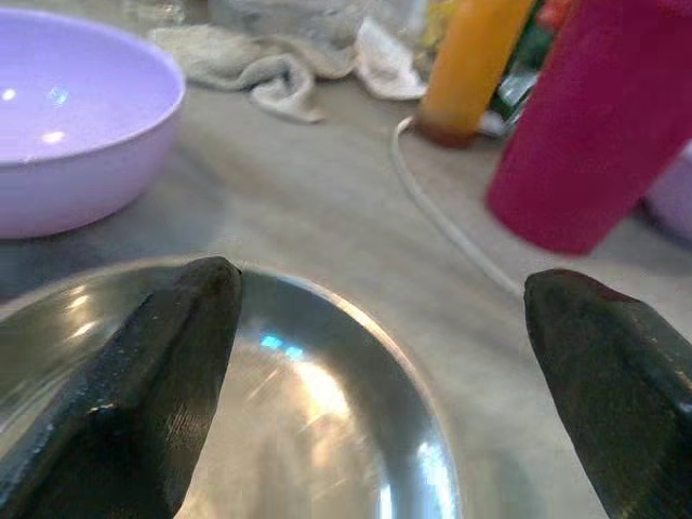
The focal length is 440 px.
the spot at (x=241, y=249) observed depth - 22.4 cm
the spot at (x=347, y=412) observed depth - 15.4 cm
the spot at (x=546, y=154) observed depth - 25.9 cm
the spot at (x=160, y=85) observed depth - 22.2 cm
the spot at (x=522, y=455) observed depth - 17.0 cm
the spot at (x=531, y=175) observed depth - 27.1 cm
